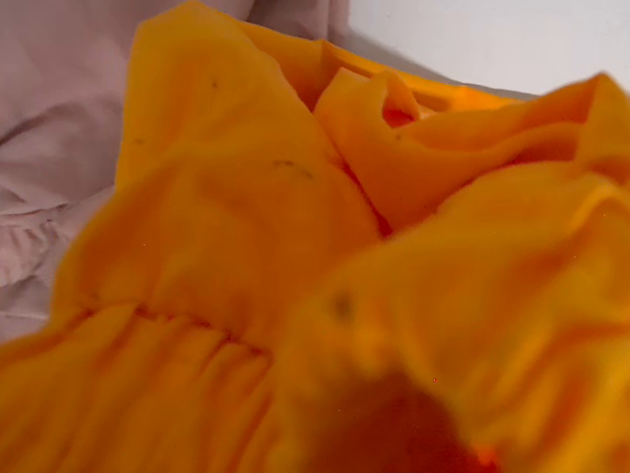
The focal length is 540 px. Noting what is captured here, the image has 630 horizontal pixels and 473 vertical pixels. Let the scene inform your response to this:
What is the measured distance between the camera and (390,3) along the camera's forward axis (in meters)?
0.274

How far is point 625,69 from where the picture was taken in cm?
27.6

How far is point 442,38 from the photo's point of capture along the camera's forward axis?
0.903 ft

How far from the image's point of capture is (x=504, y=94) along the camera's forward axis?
27.6cm

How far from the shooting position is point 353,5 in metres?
0.274

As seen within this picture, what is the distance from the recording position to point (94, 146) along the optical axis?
9.62 inches
